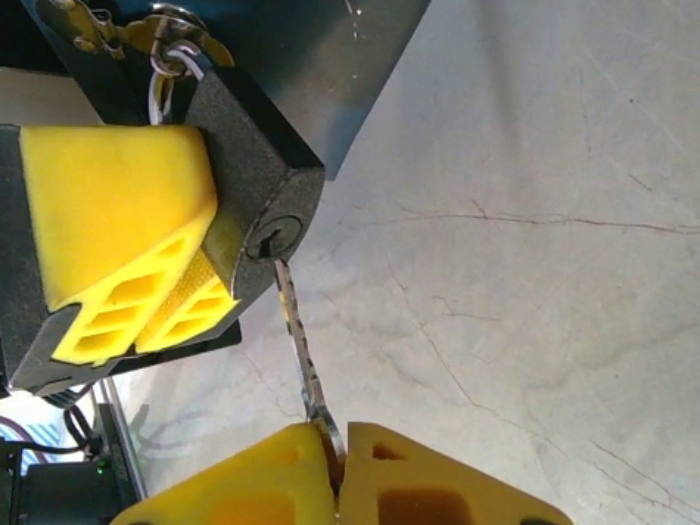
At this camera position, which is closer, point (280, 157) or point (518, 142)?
point (280, 157)

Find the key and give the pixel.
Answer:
(301,336)

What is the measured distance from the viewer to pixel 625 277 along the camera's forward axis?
0.13 metres

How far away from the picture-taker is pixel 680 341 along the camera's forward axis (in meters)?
0.12

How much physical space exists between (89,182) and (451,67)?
0.12 m

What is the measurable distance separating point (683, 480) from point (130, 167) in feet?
0.39

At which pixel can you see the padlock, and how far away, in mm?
(260, 188), 93 mm

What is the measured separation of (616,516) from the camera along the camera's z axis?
0.12 m

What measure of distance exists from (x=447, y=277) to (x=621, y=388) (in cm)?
6.0

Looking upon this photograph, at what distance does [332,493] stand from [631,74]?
11.4cm

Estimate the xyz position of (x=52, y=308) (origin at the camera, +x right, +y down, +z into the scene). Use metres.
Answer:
(-0.050, 0.008, 0.096)

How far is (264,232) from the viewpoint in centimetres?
10.0

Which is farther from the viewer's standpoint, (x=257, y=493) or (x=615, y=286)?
(x=615, y=286)

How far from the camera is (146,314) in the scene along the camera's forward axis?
115mm

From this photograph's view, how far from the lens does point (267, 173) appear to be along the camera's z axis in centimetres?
9.1

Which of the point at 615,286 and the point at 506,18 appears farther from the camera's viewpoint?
the point at 506,18

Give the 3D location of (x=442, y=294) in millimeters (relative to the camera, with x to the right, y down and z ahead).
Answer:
(28, 9, 175)

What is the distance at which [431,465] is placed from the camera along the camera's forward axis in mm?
77

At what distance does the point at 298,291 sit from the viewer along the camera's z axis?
0.25 metres
